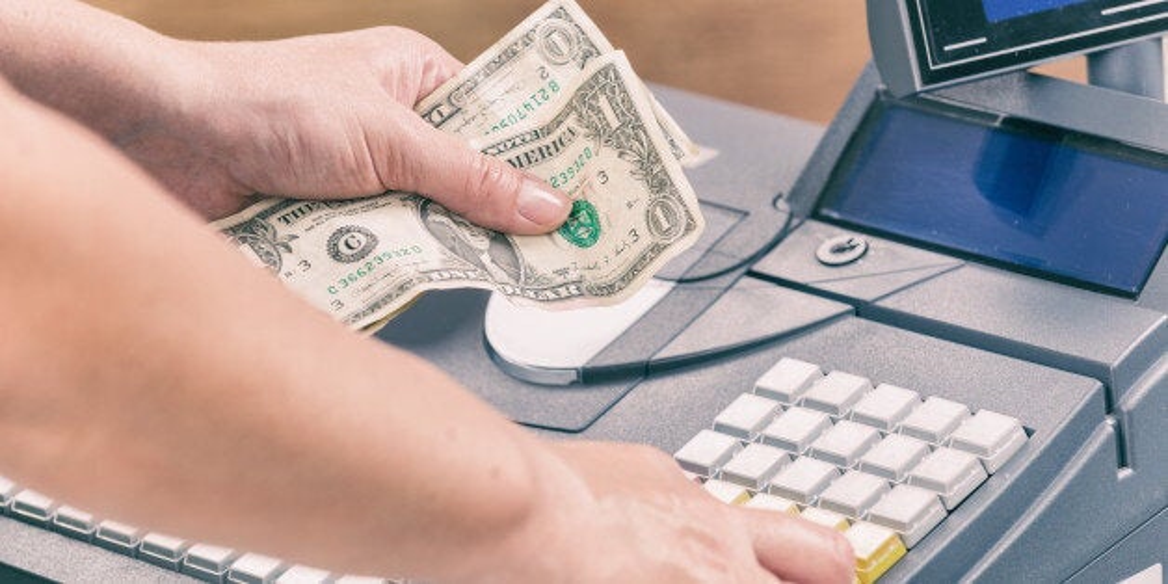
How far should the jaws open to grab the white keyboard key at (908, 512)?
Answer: 0.6 inches
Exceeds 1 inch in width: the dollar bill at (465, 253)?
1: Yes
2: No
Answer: 1
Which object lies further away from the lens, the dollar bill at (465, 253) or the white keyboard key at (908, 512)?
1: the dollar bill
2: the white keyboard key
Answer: 1
